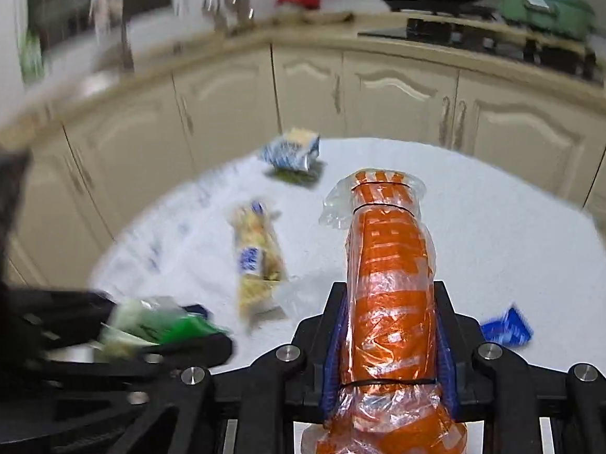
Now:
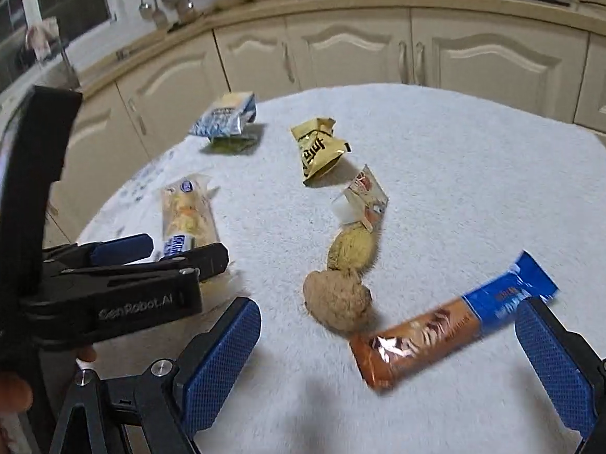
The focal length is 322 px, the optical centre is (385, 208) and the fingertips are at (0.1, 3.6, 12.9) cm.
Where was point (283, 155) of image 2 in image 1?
[340, 196]
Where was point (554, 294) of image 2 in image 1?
[526, 338]
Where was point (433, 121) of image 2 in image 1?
[465, 188]
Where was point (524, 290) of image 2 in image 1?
[506, 335]
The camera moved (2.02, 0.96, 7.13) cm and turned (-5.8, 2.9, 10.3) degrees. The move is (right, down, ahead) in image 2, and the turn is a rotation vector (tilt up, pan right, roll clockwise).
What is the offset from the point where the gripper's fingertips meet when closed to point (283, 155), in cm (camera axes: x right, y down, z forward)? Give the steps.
In image 1: (340, 196)
Lens distortion: too large to triangulate
Estimated depth ≈ 28.4 cm
Right of the camera ≈ -9.4 cm
Down from the camera ≈ -4.9 cm
Offset = (right, down, depth) − fingertips = (-9.4, -4.9, 28.4) − (0.1, 3.6, 12.9) = (-9.5, -8.5, 15.5) cm
If I closed now, would that point be between the fingertips? no
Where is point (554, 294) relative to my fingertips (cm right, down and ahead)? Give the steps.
In image 1: (526, 338)
Lens distortion: too large to triangulate
Estimated depth ≈ 14.9 cm
Right of the camera ≈ 8.9 cm
Down from the camera ≈ 4.6 cm
Offset = (right, down, depth) − fingertips = (8.9, 4.6, 14.9) − (0.1, 3.6, 12.9) = (8.8, 1.0, 2.0) cm
If I closed now, would that point be between the fingertips? no
